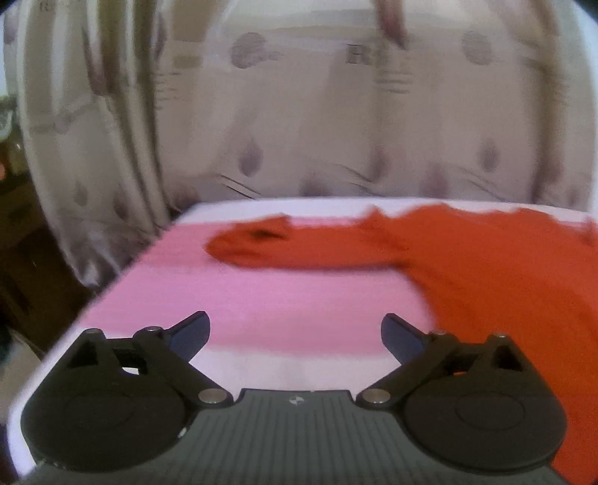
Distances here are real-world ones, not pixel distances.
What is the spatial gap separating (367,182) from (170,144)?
0.404m

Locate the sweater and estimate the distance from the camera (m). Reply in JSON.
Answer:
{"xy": [505, 284], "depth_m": 0.279}

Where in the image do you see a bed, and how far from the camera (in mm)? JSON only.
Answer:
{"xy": [284, 291], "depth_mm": 330}

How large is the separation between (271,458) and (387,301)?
0.909 ft

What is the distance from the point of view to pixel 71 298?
2.247 ft

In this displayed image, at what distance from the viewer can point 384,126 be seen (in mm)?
459

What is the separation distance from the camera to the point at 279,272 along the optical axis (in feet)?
1.193

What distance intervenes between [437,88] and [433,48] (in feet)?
0.265

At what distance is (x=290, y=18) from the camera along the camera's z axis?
36.7 cm

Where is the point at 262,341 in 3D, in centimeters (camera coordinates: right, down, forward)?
(-3.4, 9.3, 26.5)

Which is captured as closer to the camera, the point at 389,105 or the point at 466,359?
the point at 466,359

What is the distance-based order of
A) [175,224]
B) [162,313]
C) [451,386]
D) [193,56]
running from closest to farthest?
[451,386] < [162,313] < [193,56] < [175,224]

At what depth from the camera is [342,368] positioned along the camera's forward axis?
0.231m

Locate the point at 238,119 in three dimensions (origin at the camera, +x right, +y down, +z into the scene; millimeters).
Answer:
(-112, -249, 483)

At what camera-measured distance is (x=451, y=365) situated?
0.078 metres

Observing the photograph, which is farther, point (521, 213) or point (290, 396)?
point (521, 213)

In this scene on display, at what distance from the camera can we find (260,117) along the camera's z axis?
18.91 inches

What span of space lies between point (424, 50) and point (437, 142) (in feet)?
0.598

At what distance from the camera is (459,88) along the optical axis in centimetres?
38.9
